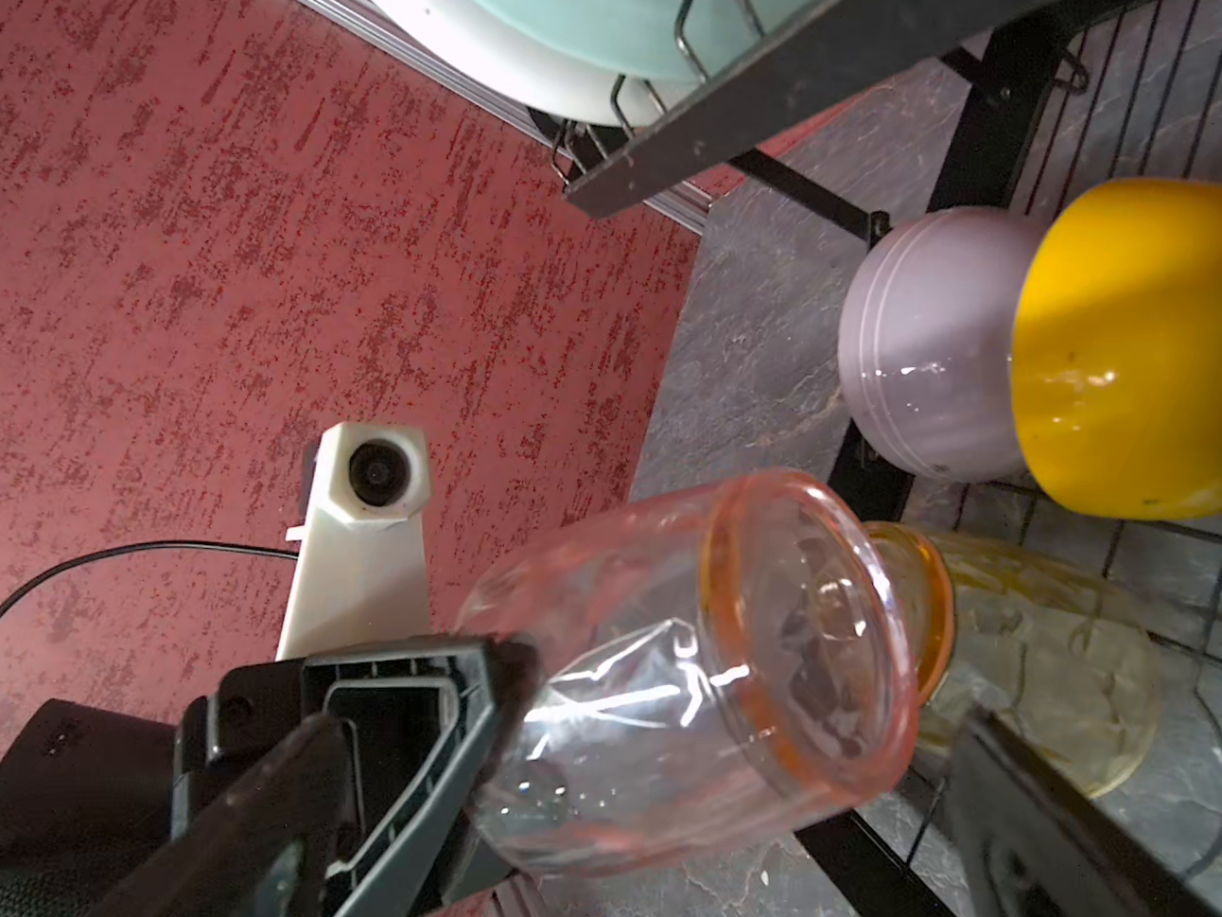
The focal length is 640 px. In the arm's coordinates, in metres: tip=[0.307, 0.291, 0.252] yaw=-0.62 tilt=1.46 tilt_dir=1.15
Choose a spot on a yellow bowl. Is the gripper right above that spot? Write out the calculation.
Yellow bowl: pixel (1170, 316)
Going straight down, the gripper lands at: (865, 811)
Offset right in the picture ≈ 0.074 m
Offset up in the picture ≈ 0.106 m
Picture right, in the arm's axes = (cos(yaw), sin(yaw)) = (cos(-0.62), sin(-0.62)) = (0.814, -0.581)
Picture up, in the arm's axes = (-sin(yaw), cos(yaw)) = (0.581, 0.814)
Move = offset right × picture right + offset up × picture up = 0.074 × (0.814, -0.581) + 0.106 × (0.581, 0.814) = (0.122, 0.043) m
New position = tip + move = (0.307, 0.291) + (0.122, 0.043) = (0.429, 0.334) m
Length of the move = √(0.122² + 0.043²) = 0.129 m
Lined up (within 0.02 m)? 0.129 ≥ 0.02, so no
